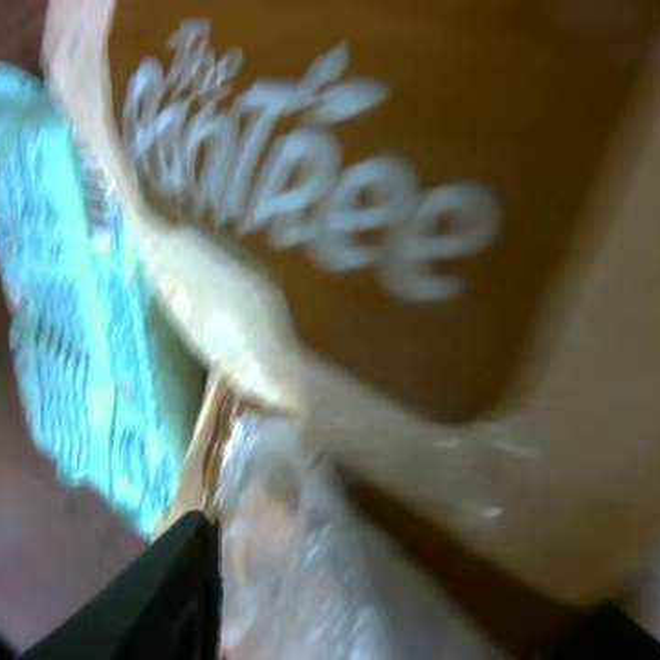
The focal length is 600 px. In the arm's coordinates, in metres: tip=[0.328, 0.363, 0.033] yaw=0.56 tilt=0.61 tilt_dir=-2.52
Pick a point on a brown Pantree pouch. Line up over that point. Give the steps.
Brown Pantree pouch: at (547, 230)
Spot straight below the gripper: (479, 426)
Offset right in the picture ≈ 0.011 m
Offset up in the picture ≈ 0.046 m
Picture right, in the arm's axes = (cos(yaw), sin(yaw)) = (cos(0.56), sin(0.56)) = (0.847, 0.531)
Picture up, in the arm's axes = (-sin(yaw), cos(yaw)) = (-0.531, 0.847)
Move = offset right × picture right + offset up × picture up = 0.011 × (0.847, 0.531) + 0.046 × (-0.531, 0.847) = (-0.015, 0.045) m
New position = tip + move = (0.328, 0.363) + (-0.015, 0.045) = (0.313, 0.408) m
Distance to move = √((-0.015)² + 0.045²) = 0.047 m
Lined up to begin with (within 0.02 m)? 0.047 ≥ 0.02, so no
